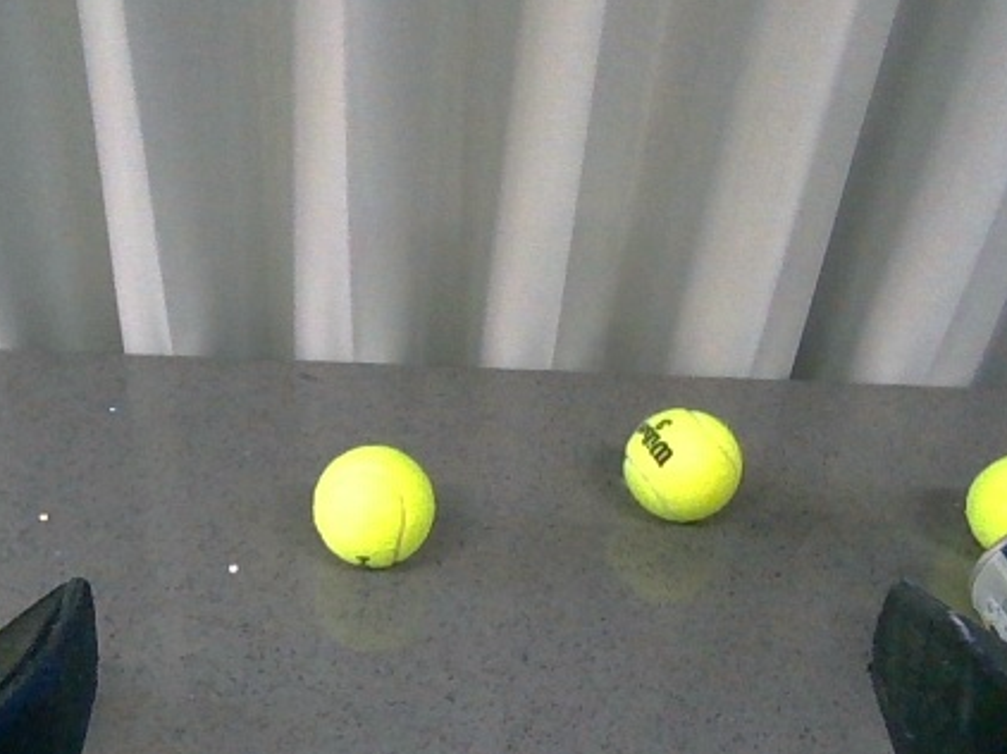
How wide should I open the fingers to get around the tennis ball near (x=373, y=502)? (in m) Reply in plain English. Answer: Probably around 0.07 m.
